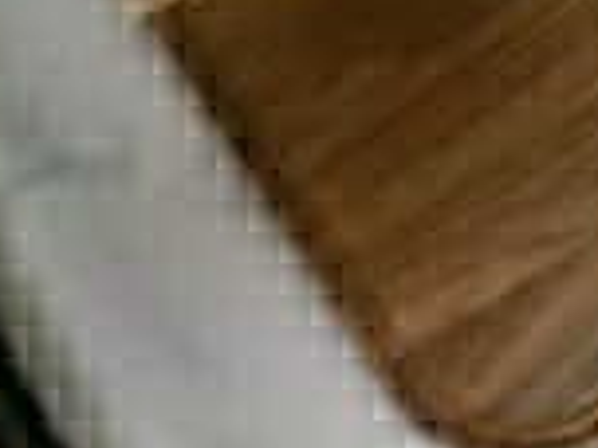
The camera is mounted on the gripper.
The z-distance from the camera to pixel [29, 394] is 15.2 inches.
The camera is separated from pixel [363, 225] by 17.2 inches.
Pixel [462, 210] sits 16.9 inches from the camera.
